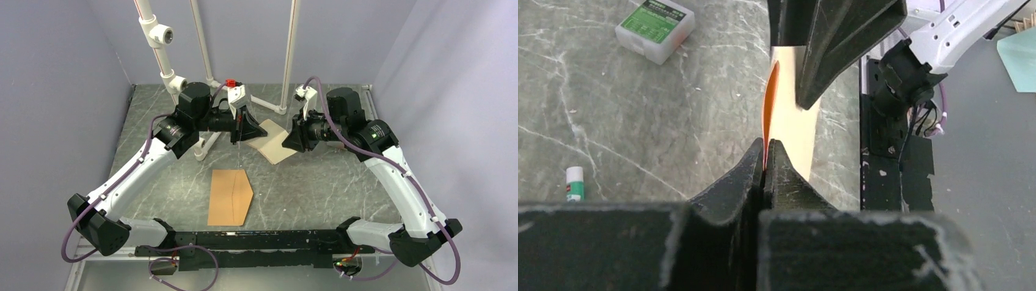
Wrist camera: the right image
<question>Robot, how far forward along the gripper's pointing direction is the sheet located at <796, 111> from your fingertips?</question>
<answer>~37 millimeters</answer>
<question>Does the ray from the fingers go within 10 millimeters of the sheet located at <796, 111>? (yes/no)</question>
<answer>no</answer>
